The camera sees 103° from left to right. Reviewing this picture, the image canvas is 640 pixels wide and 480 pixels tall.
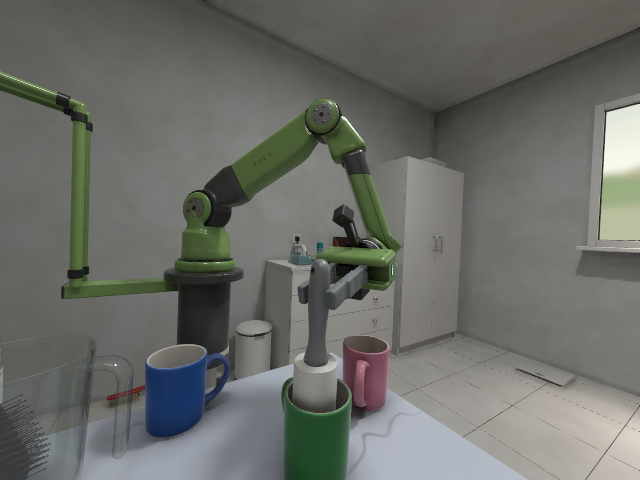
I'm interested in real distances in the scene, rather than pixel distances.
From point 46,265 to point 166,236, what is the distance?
0.58 meters

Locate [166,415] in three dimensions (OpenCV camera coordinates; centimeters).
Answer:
(-20.5, 23.4, 33.9)

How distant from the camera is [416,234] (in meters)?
2.29

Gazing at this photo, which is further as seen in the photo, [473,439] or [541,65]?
[541,65]

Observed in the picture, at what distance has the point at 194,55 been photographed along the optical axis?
1.72 meters

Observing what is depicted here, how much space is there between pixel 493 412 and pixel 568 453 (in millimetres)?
335

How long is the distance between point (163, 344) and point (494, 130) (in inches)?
135.71

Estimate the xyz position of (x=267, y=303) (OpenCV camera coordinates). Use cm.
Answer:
(-41.3, 50.0, 200.1)

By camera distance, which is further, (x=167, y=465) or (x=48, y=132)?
(x=48, y=132)

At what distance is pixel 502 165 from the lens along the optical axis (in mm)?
2507

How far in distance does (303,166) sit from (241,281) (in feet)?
3.55

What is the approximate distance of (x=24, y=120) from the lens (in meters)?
1.31

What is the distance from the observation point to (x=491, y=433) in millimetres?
1373

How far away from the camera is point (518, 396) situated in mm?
1714

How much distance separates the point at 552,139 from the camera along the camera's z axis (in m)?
2.19

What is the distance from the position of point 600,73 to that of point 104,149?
353.7cm

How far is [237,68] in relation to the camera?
1.87 metres

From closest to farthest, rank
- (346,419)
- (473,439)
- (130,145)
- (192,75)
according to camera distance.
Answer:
(346,419) → (473,439) → (130,145) → (192,75)

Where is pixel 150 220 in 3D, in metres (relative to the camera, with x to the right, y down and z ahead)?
(-1.077, -0.124, 1.615)

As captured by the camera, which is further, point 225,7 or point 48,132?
point 225,7

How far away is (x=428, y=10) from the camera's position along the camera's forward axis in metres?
1.74

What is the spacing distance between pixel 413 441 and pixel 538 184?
108.26 inches

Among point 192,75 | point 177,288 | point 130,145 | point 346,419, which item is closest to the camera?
point 346,419
